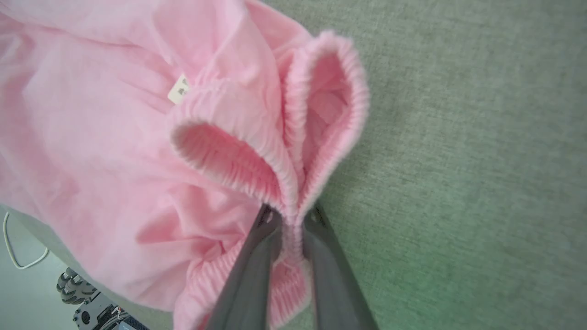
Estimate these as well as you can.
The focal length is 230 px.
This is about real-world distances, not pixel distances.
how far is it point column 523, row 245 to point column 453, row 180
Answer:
The actual distance between point column 523, row 245 and point column 453, row 180 is close to 0.03 metres.
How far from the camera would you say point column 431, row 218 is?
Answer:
The range from the camera to point column 431, row 218 is 0.09 metres.
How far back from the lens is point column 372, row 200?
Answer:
In camera coordinates, point column 372, row 200 has a depth of 0.09 metres.
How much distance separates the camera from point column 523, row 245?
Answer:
From the lens, point column 523, row 245 is about 0.08 metres away.
